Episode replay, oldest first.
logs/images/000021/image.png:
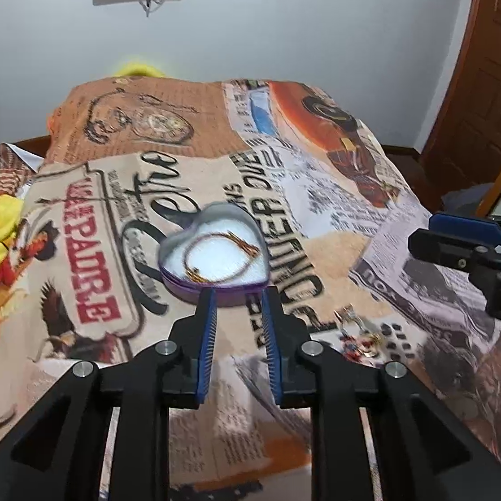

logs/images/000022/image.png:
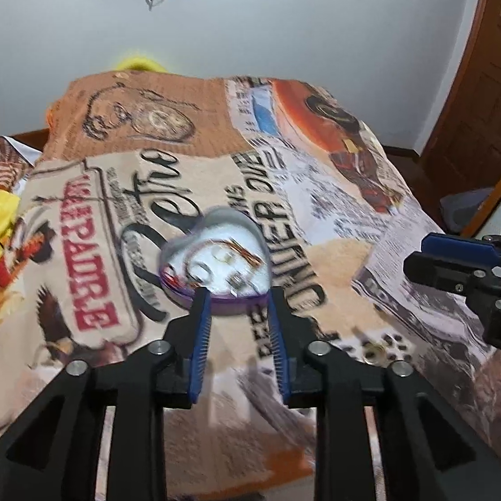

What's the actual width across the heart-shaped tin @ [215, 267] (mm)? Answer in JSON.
{"estimate_mm": 98}
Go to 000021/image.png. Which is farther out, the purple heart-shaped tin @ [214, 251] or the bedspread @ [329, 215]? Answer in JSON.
{"estimate": "bedspread"}
